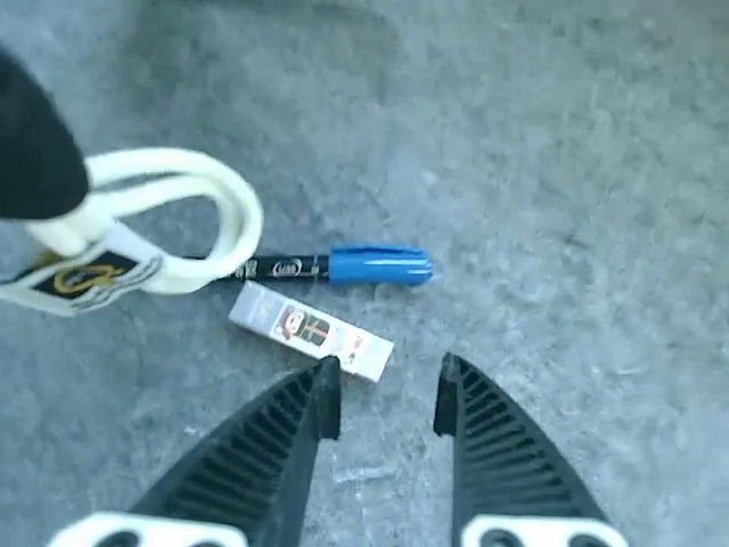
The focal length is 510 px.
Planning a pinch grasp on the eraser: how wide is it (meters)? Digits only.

0.016

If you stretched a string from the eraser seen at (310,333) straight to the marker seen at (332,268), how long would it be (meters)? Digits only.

0.028

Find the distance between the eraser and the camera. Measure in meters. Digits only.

0.193

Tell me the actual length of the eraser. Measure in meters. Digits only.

0.061

